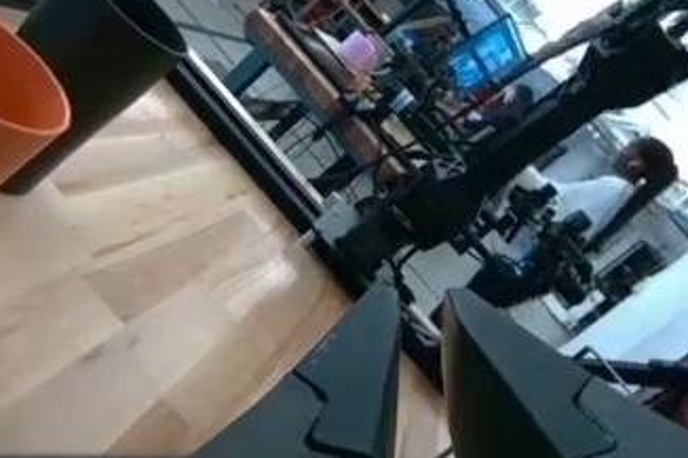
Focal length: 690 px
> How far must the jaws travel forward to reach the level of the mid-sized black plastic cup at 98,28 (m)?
0.258 m.
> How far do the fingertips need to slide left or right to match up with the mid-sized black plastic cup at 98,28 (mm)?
148 mm to the left.
